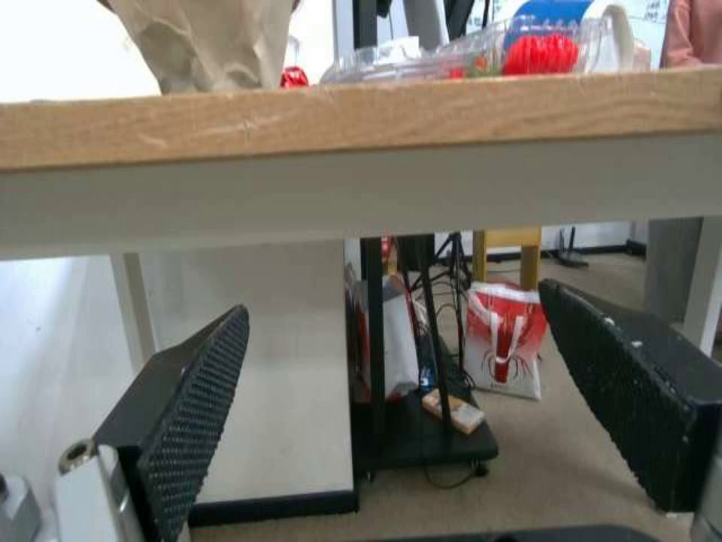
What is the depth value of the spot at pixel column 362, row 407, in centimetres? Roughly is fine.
roughly 121 cm
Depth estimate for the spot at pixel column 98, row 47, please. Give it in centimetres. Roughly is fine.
roughly 73 cm
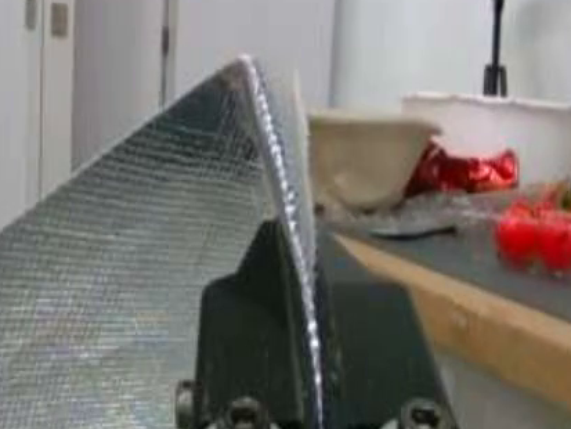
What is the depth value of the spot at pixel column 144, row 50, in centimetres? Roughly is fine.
roughly 131 cm
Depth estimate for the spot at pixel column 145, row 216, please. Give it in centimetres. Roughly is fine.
roughly 17 cm
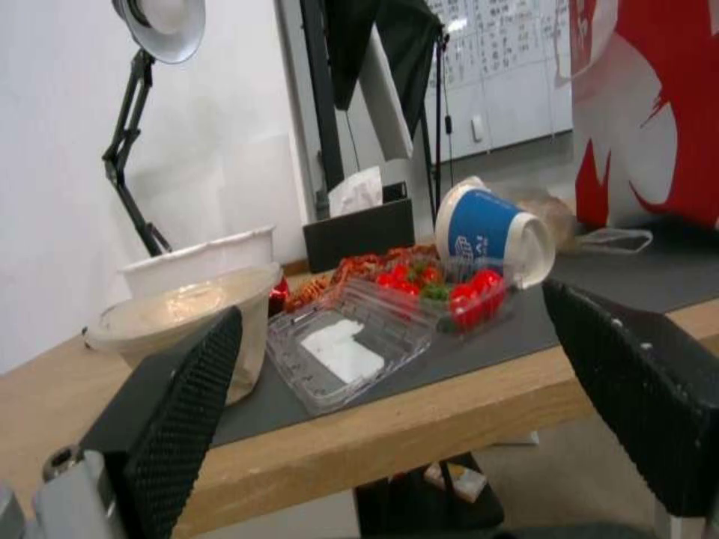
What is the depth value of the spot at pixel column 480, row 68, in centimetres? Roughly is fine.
roughly 254 cm
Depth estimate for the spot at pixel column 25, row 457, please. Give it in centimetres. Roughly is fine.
roughly 28 cm
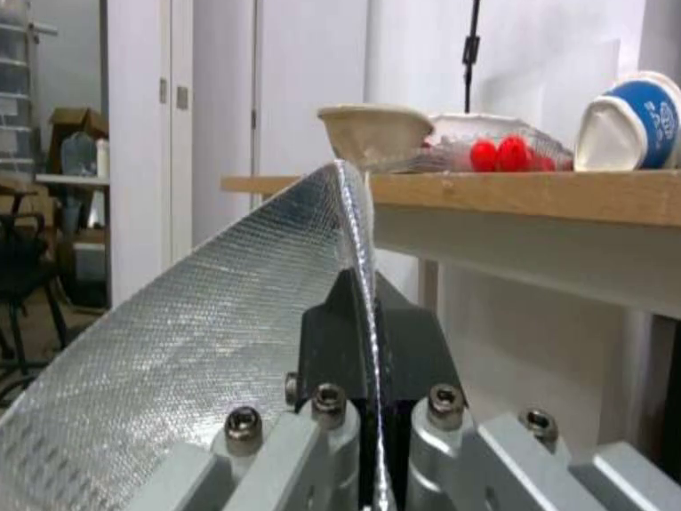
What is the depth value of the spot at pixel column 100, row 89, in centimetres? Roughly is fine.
roughly 382 cm
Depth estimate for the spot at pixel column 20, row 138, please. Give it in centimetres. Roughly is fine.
roughly 294 cm
